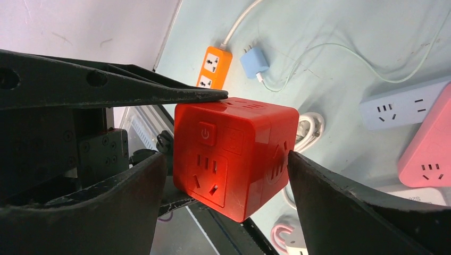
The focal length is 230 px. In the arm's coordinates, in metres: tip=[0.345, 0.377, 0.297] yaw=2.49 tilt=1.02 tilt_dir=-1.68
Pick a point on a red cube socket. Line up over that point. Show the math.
Red cube socket: pixel (235, 132)
Where the gripper would land: (226, 154)
Offset right in the image ≈ 0.024 m
Offset up in the image ≈ 0.017 m
Image right, in the arm's axes = (cos(yaw), sin(yaw)) = (cos(2.49), sin(2.49)) = (-0.795, 0.606)
Image up, in the arm's axes = (-sin(yaw), cos(yaw)) = (-0.606, -0.795)
Move = offset right × image right + offset up × image up = 0.024 × (-0.795, 0.606) + 0.017 × (-0.606, -0.795) = (-0.029, 0.001) m
Target = tip + move = (0.345, 0.377) + (-0.029, 0.001) = (0.316, 0.378) m
Length of the move = √((-0.029)² + 0.001²) = 0.029 m
Lined up before the move (within 0.02 m)? 0.029 ≥ 0.02, so no
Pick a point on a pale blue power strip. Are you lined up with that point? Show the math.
Pale blue power strip: pixel (397, 108)
Where the gripper would land: (226, 154)
Offset right in the image ≈ 0.075 m
Offset up in the image ≈ 0.033 m
Image right, in the arm's axes = (cos(yaw), sin(yaw)) = (cos(2.49), sin(2.49)) = (-0.795, 0.606)
Image up, in the arm's axes = (-sin(yaw), cos(yaw)) = (-0.606, -0.795)
Move = offset right × image right + offset up × image up = 0.075 × (-0.795, 0.606) + 0.033 × (-0.606, -0.795) = (-0.080, 0.019) m
Target = tip + move = (0.345, 0.377) + (-0.080, 0.019) = (0.265, 0.396) m
Length of the move = √((-0.080)² + 0.019²) = 0.082 m
Lined up (within 0.02 m)? 0.082 ≥ 0.02, so no
